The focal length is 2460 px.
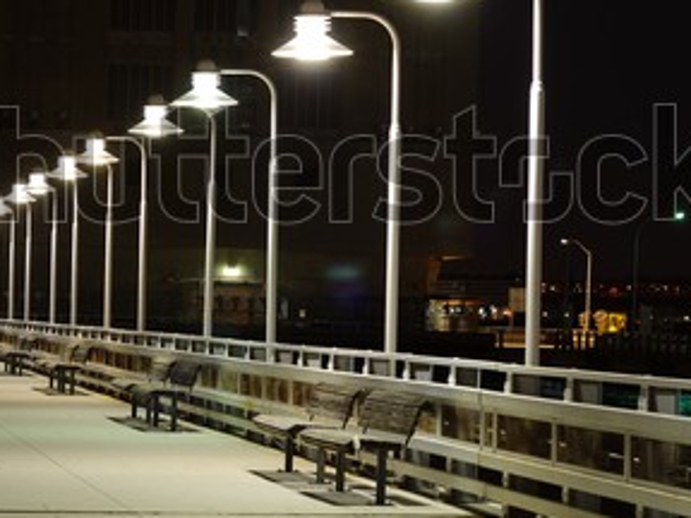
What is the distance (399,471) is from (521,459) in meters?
3.79

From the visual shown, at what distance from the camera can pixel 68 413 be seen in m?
40.1

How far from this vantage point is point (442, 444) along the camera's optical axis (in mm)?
23053

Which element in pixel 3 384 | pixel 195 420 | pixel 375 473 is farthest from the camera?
pixel 3 384

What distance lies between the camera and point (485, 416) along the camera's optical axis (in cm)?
2208

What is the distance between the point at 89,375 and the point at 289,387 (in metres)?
19.8

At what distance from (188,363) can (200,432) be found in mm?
1168

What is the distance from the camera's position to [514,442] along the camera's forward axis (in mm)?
21240

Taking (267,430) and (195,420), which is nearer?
(267,430)

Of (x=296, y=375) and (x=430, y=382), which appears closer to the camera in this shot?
(x=430, y=382)

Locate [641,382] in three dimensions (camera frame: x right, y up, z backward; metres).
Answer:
(2.24, -0.93, -18.60)

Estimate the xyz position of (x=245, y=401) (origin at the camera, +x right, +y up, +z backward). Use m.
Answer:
(-1.34, -1.92, -33.15)

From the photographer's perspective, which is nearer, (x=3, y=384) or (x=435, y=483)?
(x=435, y=483)

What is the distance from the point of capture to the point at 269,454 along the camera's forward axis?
29683 millimetres

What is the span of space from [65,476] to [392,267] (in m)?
7.84

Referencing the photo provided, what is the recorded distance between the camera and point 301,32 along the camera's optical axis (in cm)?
2801

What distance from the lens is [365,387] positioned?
2610 centimetres

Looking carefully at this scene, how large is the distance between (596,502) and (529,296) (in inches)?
250

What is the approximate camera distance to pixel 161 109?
39.8 metres

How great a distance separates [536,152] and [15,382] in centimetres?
3169

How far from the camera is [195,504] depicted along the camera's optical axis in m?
21.9

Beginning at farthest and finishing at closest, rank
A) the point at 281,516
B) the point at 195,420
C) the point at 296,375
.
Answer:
1. the point at 195,420
2. the point at 296,375
3. the point at 281,516

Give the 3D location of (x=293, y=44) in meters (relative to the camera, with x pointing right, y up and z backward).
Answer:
(-0.60, 2.48, -28.34)
